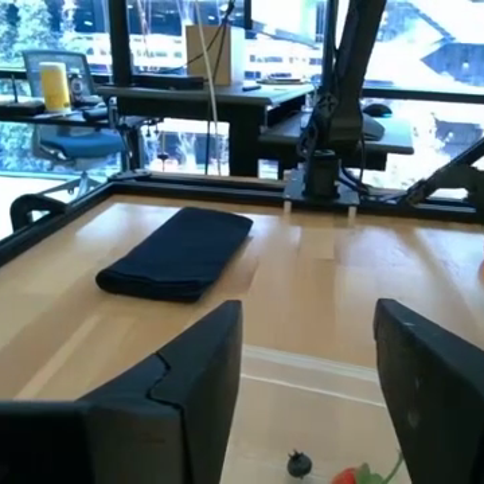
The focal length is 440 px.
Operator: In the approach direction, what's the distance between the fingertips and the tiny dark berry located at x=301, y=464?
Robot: about 4.3 inches
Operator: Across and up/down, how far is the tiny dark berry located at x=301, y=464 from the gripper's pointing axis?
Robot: right by 0.3 inches and down by 6.5 inches
